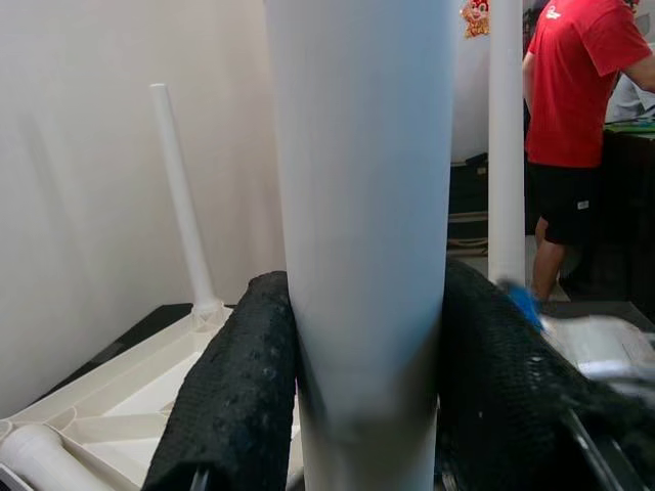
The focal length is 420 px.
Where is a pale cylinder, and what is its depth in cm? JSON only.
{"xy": [362, 67], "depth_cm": 6.0}
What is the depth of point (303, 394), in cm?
8.3
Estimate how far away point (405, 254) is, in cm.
6.7
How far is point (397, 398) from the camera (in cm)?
7.5
